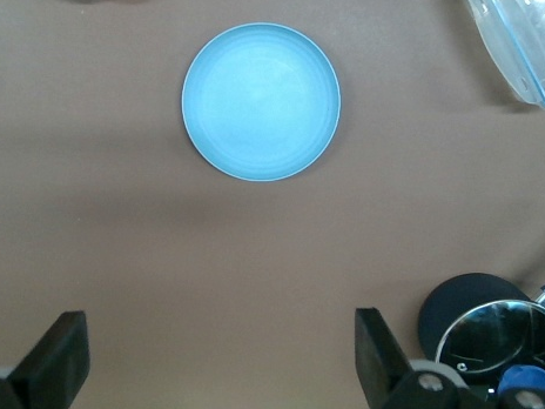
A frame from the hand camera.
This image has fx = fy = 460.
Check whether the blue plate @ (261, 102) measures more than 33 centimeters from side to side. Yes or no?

No.

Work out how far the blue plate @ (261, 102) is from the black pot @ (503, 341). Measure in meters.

0.417 meters.

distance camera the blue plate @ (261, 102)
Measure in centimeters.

58.5 centimeters.

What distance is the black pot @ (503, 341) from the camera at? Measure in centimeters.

54.8 centimeters.

